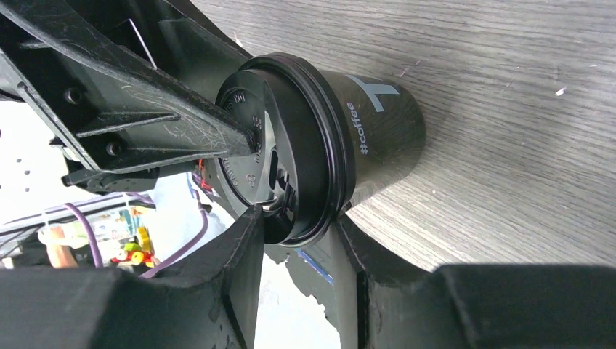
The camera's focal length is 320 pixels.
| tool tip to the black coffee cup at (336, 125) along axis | 6 mm |
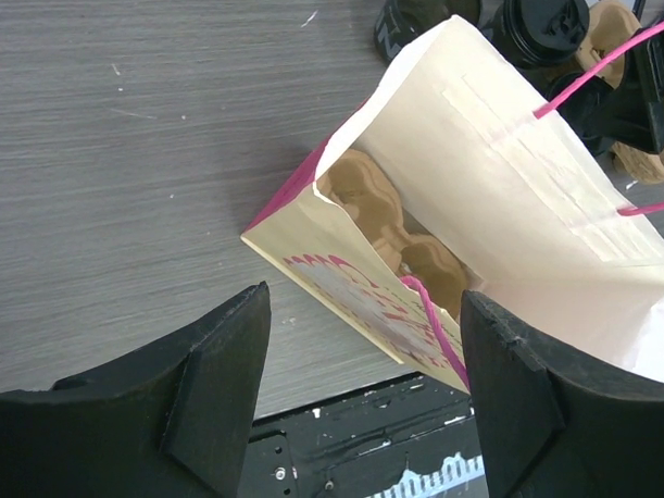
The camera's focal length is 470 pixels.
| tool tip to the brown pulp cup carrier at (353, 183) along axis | 211 mm |
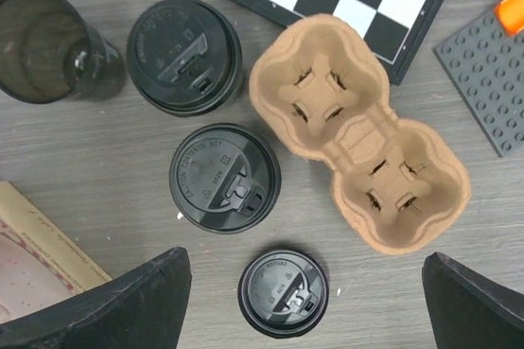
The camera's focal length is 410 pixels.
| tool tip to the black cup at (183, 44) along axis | 215 mm |
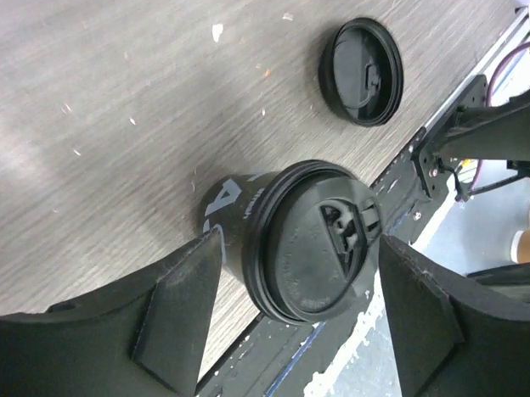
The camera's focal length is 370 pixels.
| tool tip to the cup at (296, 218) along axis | 20 mm |
